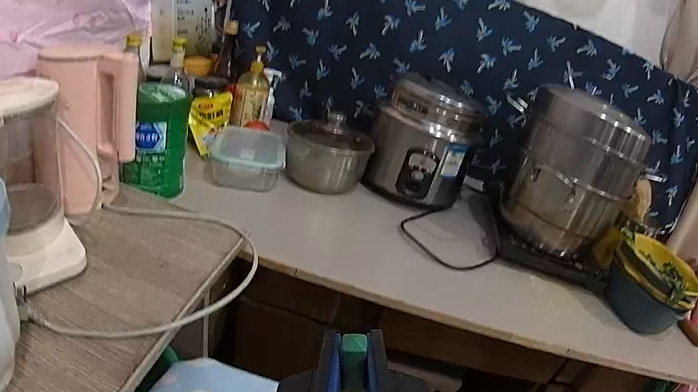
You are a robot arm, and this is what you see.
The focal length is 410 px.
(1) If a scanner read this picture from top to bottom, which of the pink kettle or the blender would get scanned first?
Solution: the pink kettle
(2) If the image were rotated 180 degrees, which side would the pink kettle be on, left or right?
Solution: right
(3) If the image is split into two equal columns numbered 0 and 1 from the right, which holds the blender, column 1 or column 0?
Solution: column 1
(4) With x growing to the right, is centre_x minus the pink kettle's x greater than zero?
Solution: yes
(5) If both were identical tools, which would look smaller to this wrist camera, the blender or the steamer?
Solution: the steamer
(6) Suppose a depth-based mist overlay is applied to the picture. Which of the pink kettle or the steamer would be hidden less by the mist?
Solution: the pink kettle
